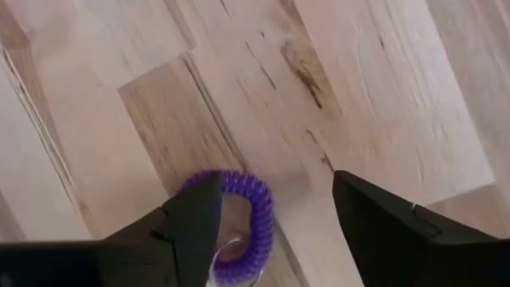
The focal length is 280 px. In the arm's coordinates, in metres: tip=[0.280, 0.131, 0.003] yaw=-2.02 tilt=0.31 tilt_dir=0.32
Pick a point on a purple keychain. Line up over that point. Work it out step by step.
Purple keychain: at (237, 223)
Going straight down, the gripper lands at: (287, 170)
Offset right in the picture ≈ -0.022 m
Offset up in the picture ≈ -0.026 m
Picture right, in the arm's axes = (cos(yaw), sin(yaw)) = (cos(-2.02), sin(-2.02)) = (-0.434, -0.901)
Picture up, in the arm's axes = (-sin(yaw), cos(yaw)) = (0.901, -0.434)
Move = offset right * picture right + offset up * picture up = -0.022 * (-0.434, -0.901) + (-0.026) * (0.901, -0.434) = (-0.014, 0.031) m
New position = tip + move = (0.280, 0.131) + (-0.014, 0.031) = (0.266, 0.162) m
Length of the move = sqrt((-0.014)^2 + 0.031^2) = 0.034 m
Already lined up (within 0.02 m)? 0.034 >= 0.02, so no
